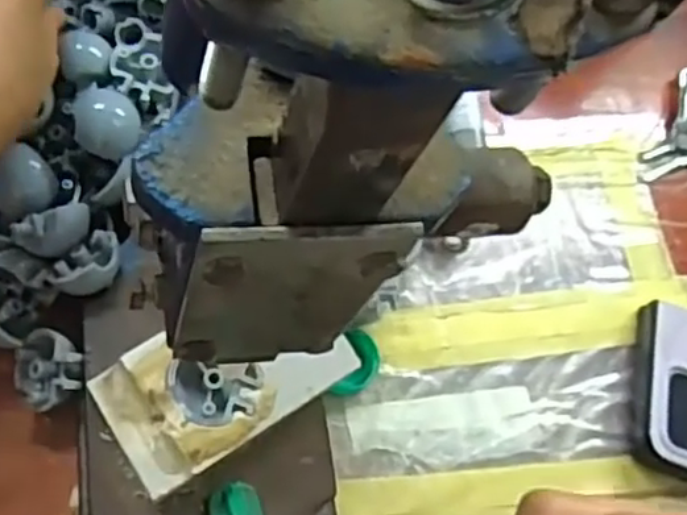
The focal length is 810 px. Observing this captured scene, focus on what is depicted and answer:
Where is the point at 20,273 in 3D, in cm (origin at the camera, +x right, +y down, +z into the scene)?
(-15.3, 0.8, 36.4)

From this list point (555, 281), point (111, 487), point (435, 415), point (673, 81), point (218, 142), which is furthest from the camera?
point (673, 81)

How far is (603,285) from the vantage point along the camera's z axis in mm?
484

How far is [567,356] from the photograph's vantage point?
461mm

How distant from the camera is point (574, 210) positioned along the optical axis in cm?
50.4

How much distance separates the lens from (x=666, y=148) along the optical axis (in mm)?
540

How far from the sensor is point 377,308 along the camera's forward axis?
0.411 meters

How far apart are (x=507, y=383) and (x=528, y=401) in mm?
13

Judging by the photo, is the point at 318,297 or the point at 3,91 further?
the point at 3,91

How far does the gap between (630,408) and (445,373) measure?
10.0 centimetres

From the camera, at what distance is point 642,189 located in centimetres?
52.4

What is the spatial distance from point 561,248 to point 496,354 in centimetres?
8.1

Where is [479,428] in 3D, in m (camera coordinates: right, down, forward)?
(0.066, 0.086, 0.430)

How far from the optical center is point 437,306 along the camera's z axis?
0.450 metres

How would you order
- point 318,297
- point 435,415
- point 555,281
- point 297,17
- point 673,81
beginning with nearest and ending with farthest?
point 297,17 → point 318,297 → point 435,415 → point 555,281 → point 673,81

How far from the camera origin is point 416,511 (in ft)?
1.324

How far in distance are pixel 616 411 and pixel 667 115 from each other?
0.210 metres

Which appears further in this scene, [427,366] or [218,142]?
[427,366]

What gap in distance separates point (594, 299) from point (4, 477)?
326 mm

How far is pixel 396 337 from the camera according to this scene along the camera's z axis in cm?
43.6

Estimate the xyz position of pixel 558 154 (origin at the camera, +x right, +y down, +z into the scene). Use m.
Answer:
(0.128, -0.063, 0.517)

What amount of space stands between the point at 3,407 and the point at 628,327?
13.15 inches

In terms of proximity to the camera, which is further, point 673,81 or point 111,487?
point 673,81
